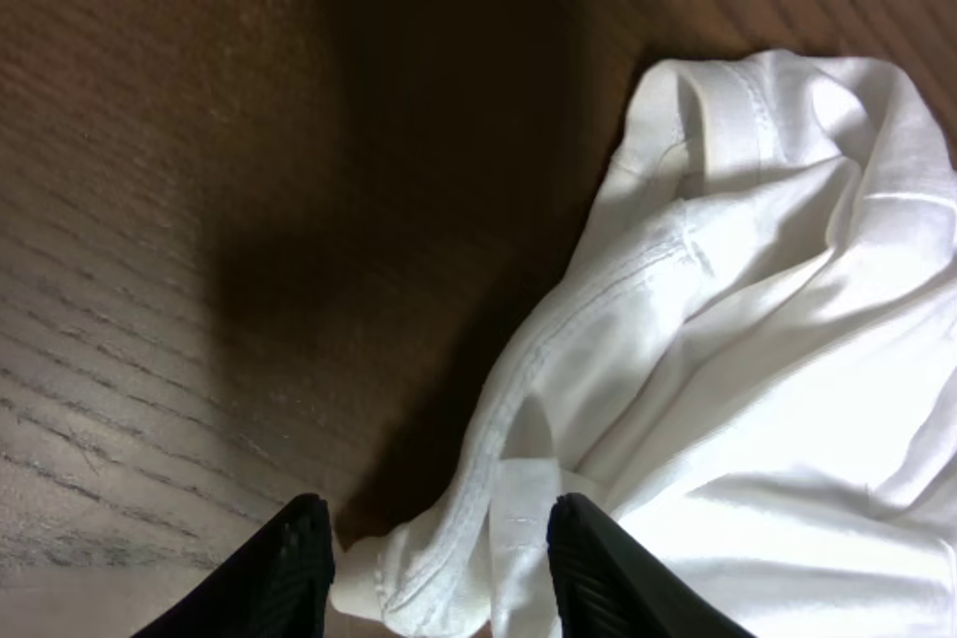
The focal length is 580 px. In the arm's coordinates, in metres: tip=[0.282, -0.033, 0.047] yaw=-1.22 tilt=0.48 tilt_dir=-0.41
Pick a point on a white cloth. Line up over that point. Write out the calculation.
White cloth: pixel (743, 387)
Going straight down, the gripper lands at: (361, 424)
Error right in the picture ~ 0.087 m
Error up in the picture ~ 0.013 m
Picture right, in the arm's axes = (cos(yaw), sin(yaw)) = (cos(-1.22), sin(-1.22)) = (0.344, -0.939)
Picture up, in the arm's axes = (-sin(yaw), cos(yaw)) = (0.939, 0.344)
Move = error right * picture right + error up * picture up = 0.087 * (0.344, -0.939) + 0.013 * (0.939, 0.344) = (0.042, -0.077) m
New position = tip + move = (0.282, -0.033) + (0.042, -0.077) = (0.324, -0.110) m
Length of the move = sqrt(0.042**2 + (-0.077)**2) = 0.088 m
Already lined up (within 0.02 m)? 0.088 >= 0.02, so no
